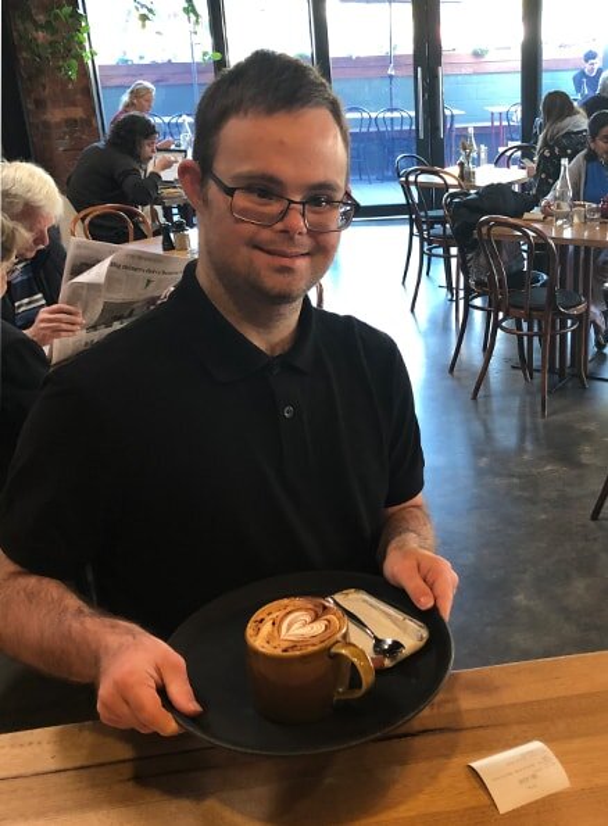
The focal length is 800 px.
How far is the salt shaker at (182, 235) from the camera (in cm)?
387.9
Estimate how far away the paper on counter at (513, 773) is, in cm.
74.6
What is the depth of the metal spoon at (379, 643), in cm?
83.8
